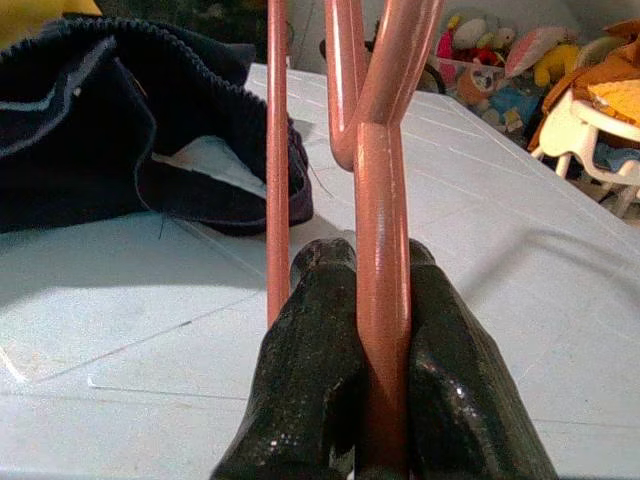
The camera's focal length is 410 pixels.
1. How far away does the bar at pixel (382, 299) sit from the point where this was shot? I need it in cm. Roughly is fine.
Approximately 6 centimeters.
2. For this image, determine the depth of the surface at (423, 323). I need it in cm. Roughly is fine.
Approximately 6 centimeters.
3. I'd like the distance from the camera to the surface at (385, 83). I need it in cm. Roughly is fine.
Approximately 7 centimeters.
